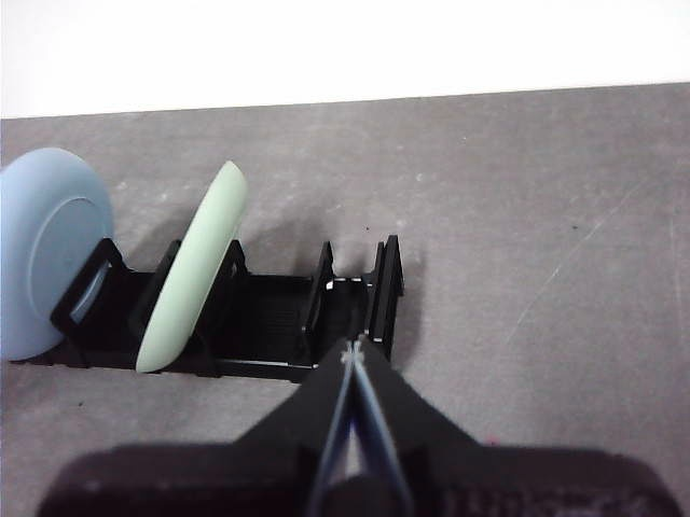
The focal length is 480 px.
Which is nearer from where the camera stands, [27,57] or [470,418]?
[470,418]

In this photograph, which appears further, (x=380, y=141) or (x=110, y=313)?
(x=380, y=141)

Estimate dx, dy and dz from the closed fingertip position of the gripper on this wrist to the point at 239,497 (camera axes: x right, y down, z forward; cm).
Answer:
(-1.2, 0.0, -8.1)

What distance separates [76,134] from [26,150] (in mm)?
83

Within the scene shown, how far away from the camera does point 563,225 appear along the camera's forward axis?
0.53 meters

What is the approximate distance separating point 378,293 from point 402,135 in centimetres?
35.3

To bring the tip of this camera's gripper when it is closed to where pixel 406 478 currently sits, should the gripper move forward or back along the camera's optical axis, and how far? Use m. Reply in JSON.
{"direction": "back", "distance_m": 0.065}

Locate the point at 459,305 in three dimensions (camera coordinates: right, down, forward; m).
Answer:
(0.105, 0.048, 0.481)

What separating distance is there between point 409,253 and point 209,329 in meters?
0.23

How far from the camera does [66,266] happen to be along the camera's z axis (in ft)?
1.50

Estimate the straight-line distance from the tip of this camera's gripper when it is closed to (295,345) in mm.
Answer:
332

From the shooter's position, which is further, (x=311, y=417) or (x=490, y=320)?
(x=490, y=320)

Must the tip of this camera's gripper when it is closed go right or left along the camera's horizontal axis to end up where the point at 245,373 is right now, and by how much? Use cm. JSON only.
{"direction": "left", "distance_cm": 10.2}

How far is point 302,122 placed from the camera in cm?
75.4

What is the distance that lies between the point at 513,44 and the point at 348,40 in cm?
23.4

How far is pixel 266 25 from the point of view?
0.72 m

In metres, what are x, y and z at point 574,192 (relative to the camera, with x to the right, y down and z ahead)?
(0.254, -0.074, 0.561)

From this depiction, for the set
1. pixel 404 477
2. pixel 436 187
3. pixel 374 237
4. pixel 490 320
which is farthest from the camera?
pixel 436 187

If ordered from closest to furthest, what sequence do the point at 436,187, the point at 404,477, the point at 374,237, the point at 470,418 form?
the point at 404,477, the point at 470,418, the point at 374,237, the point at 436,187

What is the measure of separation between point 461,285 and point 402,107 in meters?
0.36

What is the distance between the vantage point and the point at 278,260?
561 millimetres

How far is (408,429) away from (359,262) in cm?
45.8

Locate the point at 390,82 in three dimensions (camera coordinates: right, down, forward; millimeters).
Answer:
(57, -270, 753)

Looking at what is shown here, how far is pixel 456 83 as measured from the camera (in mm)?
738

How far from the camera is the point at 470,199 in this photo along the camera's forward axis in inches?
22.82

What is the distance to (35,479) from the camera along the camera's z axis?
16.52 inches

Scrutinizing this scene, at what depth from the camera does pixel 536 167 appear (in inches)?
23.65
